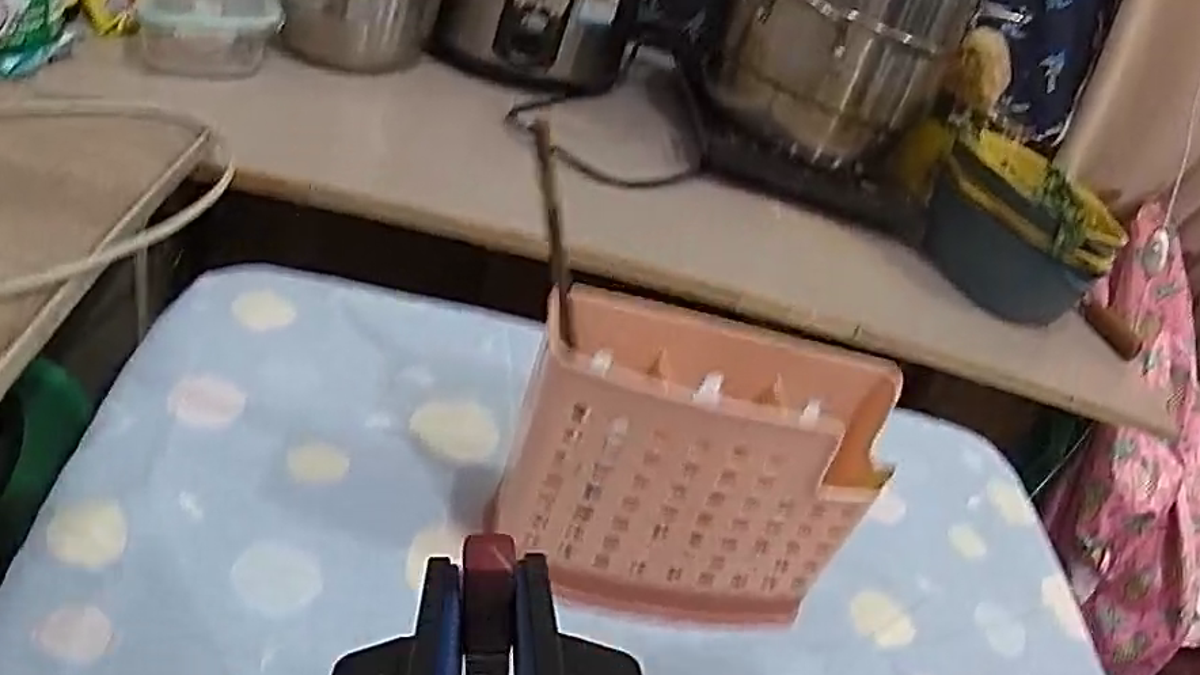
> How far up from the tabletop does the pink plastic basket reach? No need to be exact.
approx. 14 centimeters
